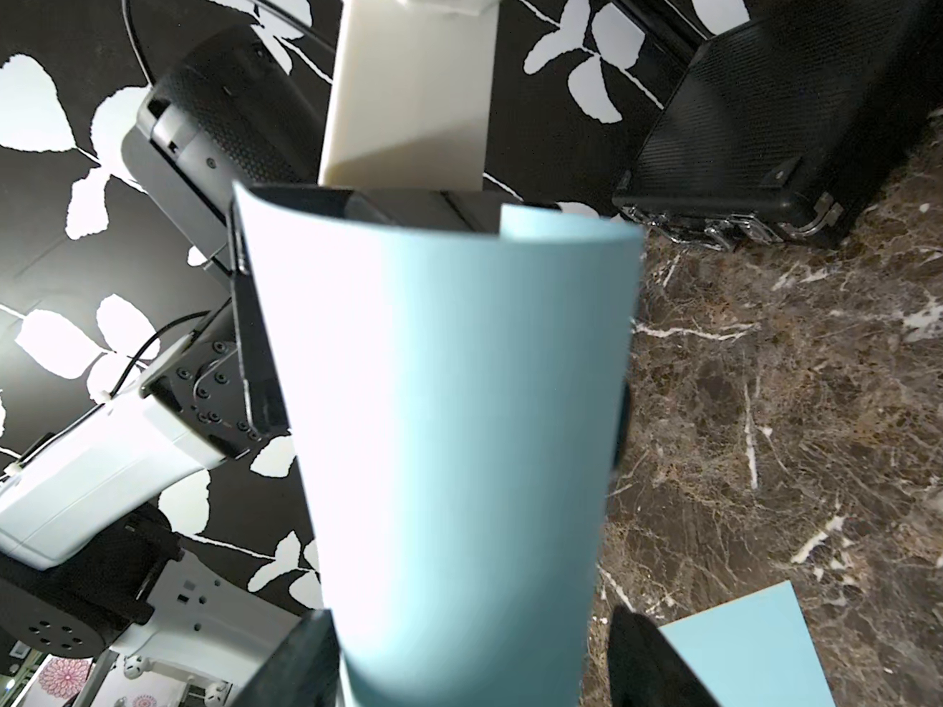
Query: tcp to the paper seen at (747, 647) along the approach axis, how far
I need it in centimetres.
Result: 13.4cm
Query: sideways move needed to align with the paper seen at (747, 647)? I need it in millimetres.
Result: right by 176mm
